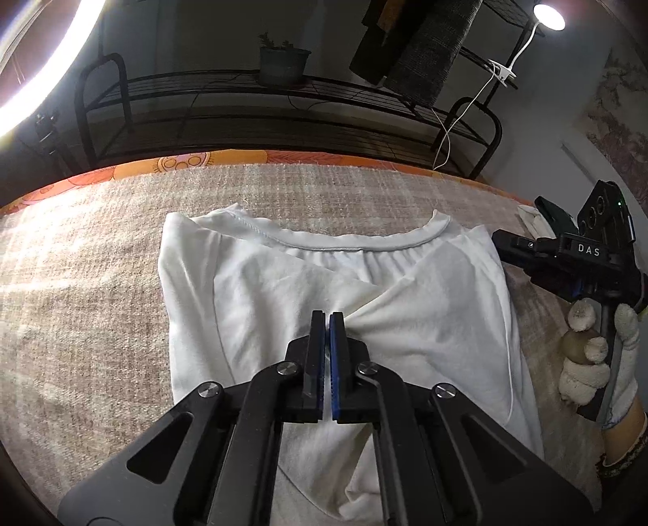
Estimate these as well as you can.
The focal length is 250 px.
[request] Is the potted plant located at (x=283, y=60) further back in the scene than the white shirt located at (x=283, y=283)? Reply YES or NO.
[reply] YES
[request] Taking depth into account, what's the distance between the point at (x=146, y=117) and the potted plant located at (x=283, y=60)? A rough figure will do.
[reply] 25 inches
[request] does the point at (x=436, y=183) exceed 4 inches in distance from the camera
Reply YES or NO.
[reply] YES
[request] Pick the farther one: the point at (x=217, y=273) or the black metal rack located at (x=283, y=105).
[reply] The black metal rack located at (x=283, y=105)
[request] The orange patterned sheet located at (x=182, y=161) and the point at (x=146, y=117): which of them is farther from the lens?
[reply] The point at (x=146, y=117)
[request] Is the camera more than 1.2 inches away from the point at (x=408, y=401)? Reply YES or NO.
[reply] YES
